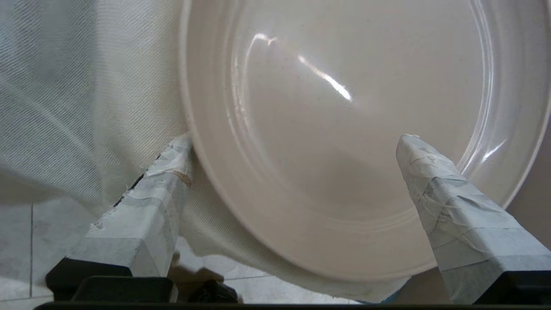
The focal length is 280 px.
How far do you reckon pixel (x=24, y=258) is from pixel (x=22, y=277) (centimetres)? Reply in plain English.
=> roughly 3.5cm
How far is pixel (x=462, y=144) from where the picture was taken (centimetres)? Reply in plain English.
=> Around 16.9cm.
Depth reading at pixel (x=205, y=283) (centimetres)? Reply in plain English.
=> Roughly 62.1cm.
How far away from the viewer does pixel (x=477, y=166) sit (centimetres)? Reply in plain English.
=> Approximately 16.9cm.
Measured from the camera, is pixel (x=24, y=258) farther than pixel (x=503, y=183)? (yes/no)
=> Yes.
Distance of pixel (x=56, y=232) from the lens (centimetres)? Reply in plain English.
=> Somewhere near 52.4cm.
